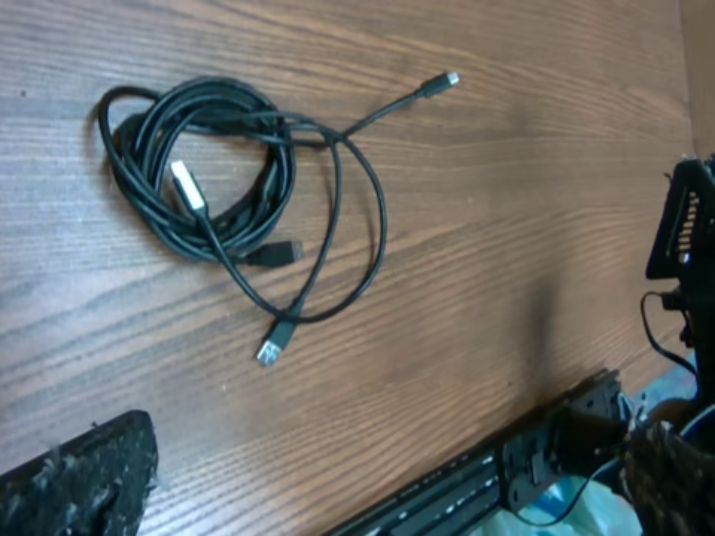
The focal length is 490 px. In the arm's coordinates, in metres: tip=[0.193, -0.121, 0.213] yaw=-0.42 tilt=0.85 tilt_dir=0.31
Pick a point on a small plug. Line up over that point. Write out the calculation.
Small plug: pixel (441, 82)
Spot straight below the gripper: (129, 349)
Gap right in the image ≈ 0.205 m
Gap up in the image ≈ 0.202 m
Image right, in the arm's axes = (cos(yaw), sin(yaw)) = (cos(-0.42), sin(-0.42)) = (0.913, -0.408)
Image up, in the arm's axes = (-sin(yaw), cos(yaw)) = (0.408, 0.913)
Move = gap right · image right + gap up · image up = 0.205 · (0.913, -0.408) + 0.202 · (0.408, 0.913) = (0.270, 0.101) m
New position = tip + move = (0.193, -0.121) + (0.270, 0.101) = (0.463, -0.020) m
Length of the move = √(0.270² + 0.101²) = 0.288 m
Lined up before moving (within 0.02 m)? 0.288 ≥ 0.02, so no
